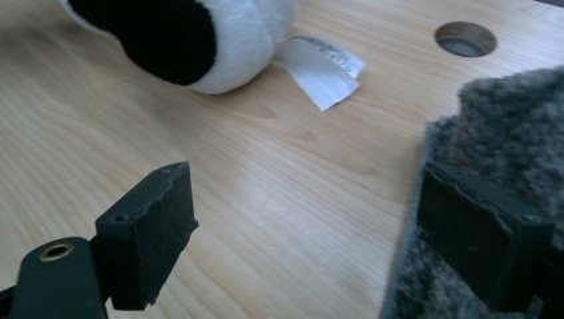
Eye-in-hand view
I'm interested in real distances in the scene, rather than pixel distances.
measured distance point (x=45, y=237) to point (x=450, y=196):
0.23 m
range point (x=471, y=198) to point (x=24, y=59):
0.39 m
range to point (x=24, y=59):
0.29 m
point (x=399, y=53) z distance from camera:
0.25 m
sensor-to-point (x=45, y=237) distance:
0.18 m
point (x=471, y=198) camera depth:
0.07 m
